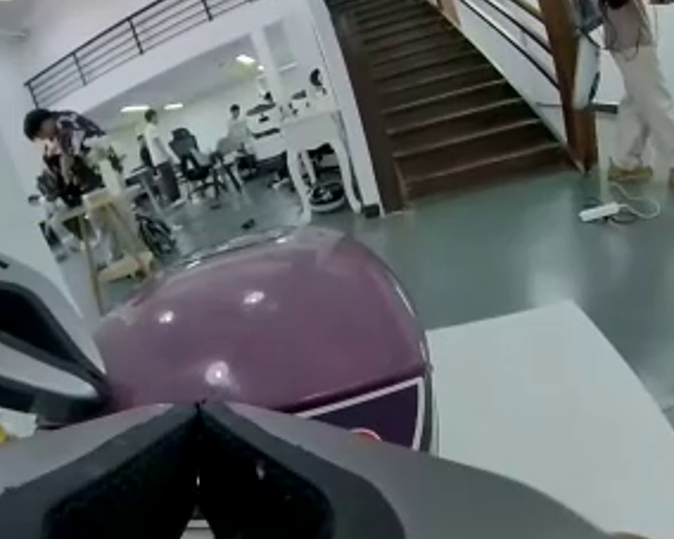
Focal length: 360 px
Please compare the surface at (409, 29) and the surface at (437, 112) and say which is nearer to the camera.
the surface at (437, 112)
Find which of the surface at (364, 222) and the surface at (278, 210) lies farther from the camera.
the surface at (278, 210)
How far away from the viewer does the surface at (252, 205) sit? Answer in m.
about 3.74 metres
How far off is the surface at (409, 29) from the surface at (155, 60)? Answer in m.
about 4.40 metres
